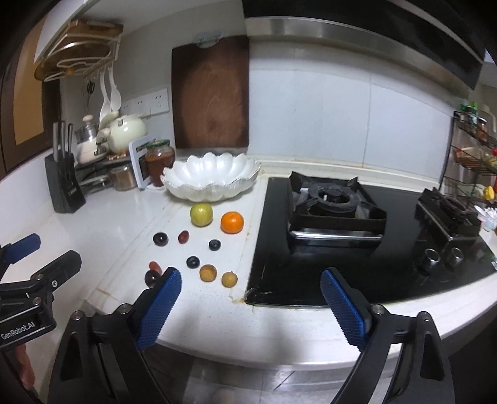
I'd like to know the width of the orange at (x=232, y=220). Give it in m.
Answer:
About 0.04 meters.
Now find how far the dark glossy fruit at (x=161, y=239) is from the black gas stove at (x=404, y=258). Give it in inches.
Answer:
About 18 inches, straight-line.
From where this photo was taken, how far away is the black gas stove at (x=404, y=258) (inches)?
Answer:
Roughly 11 inches from the viewpoint.
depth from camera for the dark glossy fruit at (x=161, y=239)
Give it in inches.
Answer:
That's 13 inches.
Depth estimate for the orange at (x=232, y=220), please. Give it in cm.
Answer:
Close to 36 centimeters.
